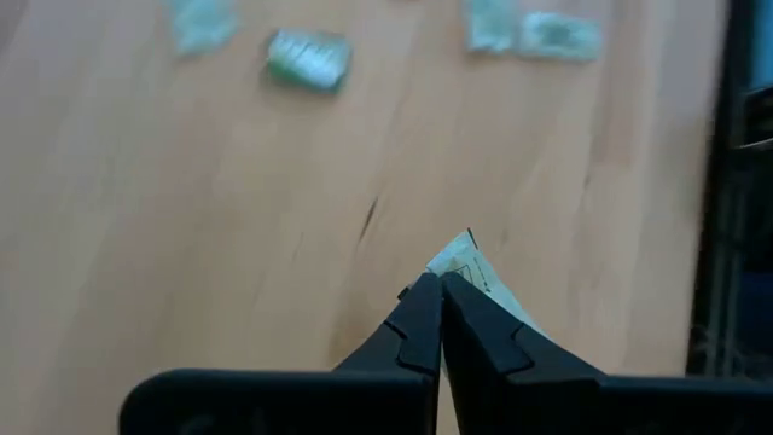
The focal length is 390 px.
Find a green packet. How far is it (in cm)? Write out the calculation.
Position in the image: (309, 54)
Edge pixels: (267, 54), (348, 65)
Apparent size = √((348 - 267)² + (65 - 54)²) = 82 px
Real size ≈ 5.3 cm
Distance from the camera = focal length · real size / apparent size = 390 · 5.3 / 82 = 25.2 cm
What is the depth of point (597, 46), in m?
0.295
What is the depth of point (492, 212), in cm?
26.0
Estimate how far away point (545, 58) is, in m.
0.285
